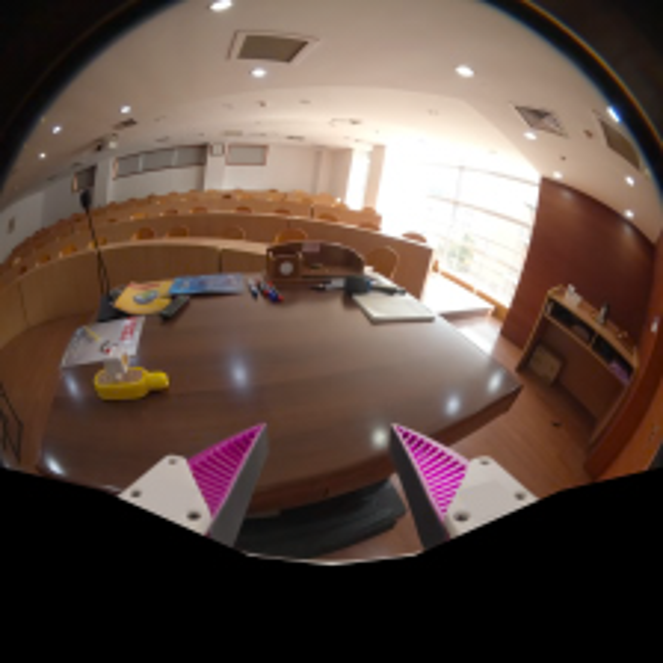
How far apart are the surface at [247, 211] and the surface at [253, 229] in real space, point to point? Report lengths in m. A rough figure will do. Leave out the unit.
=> 0.8
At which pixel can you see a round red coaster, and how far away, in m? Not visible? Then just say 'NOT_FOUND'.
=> NOT_FOUND
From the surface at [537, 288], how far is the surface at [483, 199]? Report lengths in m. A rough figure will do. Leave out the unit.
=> 2.2
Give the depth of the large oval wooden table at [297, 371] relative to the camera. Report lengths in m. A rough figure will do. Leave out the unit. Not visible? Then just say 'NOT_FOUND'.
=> 0.6
